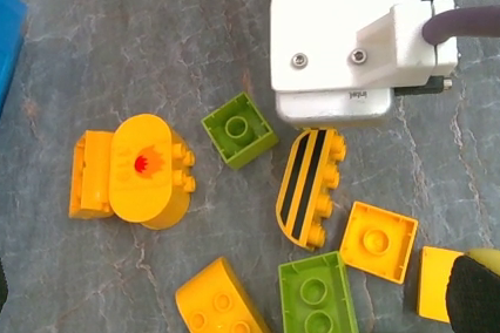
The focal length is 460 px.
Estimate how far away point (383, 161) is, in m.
0.254
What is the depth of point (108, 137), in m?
0.279
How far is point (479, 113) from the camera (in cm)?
24.8
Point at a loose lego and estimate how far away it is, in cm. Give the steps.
Pixel: (319, 315)
Opposite edges: (283, 321), (353, 314)
Size in pixels = √((353 − 283)² + (321 − 314)²) = 70 px
Real size ≈ 3.2 cm
Distance = focal length × real size ÷ size in pixels = 460 × 3.2 ÷ 70 = 21.0 cm
